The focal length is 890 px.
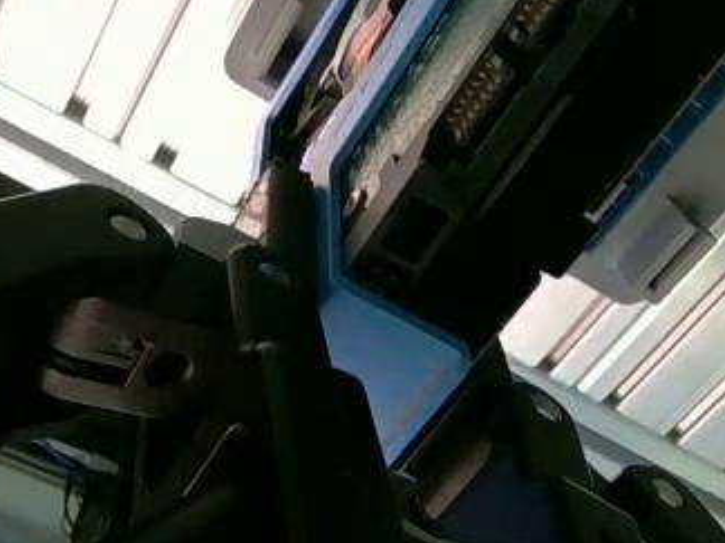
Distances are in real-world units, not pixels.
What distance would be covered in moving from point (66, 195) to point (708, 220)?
322 mm

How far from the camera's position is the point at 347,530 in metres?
0.080

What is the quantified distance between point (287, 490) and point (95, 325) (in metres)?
0.038

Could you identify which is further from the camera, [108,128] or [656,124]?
[108,128]

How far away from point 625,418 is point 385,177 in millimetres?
332

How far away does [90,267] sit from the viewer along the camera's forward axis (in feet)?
0.333

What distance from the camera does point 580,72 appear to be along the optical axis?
123mm

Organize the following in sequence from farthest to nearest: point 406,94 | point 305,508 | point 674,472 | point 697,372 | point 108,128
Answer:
point 674,472 > point 697,372 > point 108,128 > point 406,94 > point 305,508

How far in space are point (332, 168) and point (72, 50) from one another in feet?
0.737

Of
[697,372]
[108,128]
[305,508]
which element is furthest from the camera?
[697,372]

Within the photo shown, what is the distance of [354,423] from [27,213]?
46 millimetres

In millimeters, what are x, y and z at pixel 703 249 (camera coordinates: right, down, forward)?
(133, -8, 359)

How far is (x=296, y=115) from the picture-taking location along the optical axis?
0.231 m

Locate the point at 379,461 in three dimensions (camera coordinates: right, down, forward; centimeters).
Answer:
(0.2, 2.0, 9.2)

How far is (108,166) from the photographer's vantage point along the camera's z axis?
1.206 ft

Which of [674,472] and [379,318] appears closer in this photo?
[379,318]

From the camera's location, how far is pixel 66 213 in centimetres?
10.6

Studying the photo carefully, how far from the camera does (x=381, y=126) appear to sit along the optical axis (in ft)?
0.506

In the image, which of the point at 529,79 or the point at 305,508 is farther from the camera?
the point at 529,79

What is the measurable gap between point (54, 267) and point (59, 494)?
4.414ft

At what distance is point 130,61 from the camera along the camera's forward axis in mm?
348

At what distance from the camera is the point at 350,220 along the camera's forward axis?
145mm

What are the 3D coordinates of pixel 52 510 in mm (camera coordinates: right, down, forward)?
(-486, 376, 1340)
